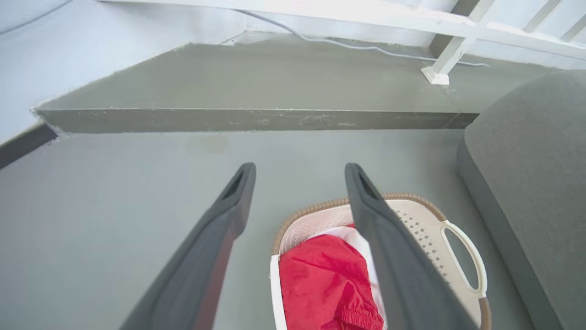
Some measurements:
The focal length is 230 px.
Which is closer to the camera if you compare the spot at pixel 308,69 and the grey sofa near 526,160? the grey sofa near 526,160
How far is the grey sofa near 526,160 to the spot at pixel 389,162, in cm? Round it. about 26 centimetres
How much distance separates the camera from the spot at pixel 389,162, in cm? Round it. about 58 centimetres
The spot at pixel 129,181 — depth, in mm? about 444 millimetres
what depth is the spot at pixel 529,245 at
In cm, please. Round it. about 37 centimetres
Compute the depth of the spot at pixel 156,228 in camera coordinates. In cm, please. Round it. about 41 centimetres
